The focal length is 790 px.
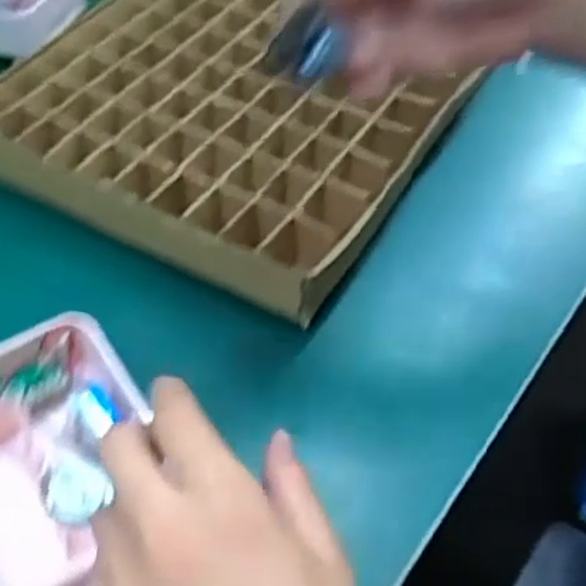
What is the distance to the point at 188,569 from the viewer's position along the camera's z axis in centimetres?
26.7

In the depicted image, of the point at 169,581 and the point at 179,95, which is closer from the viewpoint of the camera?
the point at 169,581

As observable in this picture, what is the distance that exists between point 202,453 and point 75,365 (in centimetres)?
15.5

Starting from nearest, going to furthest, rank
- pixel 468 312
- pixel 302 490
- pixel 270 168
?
pixel 302 490
pixel 270 168
pixel 468 312

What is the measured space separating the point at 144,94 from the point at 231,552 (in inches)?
14.54

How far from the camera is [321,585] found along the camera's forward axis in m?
0.280

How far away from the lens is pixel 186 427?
11.79 inches

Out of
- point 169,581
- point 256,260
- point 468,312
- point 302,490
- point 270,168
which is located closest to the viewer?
point 169,581

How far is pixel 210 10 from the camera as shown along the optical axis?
622mm

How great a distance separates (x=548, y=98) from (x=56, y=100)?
38.6 centimetres

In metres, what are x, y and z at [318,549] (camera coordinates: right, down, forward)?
(0.008, 0.089, 0.290)

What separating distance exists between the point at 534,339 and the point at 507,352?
0.027 m

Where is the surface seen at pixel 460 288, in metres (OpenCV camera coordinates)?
(0.122, -0.005, 0.599)

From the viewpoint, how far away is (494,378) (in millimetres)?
586

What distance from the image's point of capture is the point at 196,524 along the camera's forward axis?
0.887ft

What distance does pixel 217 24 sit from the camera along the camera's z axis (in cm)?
61.6

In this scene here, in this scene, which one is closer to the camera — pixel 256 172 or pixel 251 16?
pixel 256 172

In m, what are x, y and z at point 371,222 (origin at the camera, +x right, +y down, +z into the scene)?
(0.048, -0.046, 0.504)

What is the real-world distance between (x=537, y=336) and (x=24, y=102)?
406mm

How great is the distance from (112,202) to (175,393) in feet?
0.644

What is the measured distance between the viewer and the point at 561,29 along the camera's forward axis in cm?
40.8

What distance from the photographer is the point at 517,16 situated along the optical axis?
0.381m

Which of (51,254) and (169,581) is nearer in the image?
(169,581)
